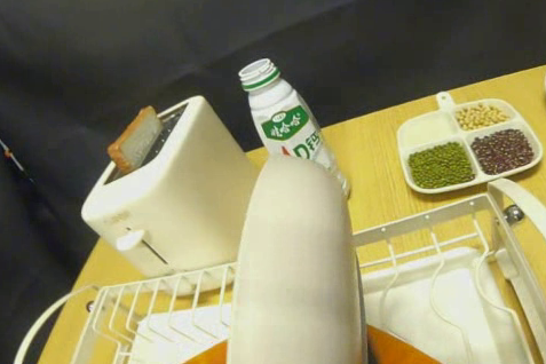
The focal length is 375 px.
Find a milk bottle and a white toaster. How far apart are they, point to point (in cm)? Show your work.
Milk bottle: at (286, 122), depth ≈ 34.9 cm
White toaster: at (173, 197), depth ≈ 31.2 cm
Difference in the image plane ≈ 12.6 cm
Depth difference = 34.9 − 31.2 = 3.7 cm
Distance = √(difference in the image plane² + depth difference²) = √(12.6² + 3.7²) = 13.1 cm
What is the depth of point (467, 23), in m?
0.578
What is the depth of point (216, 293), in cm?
37.3
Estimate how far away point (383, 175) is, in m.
0.452
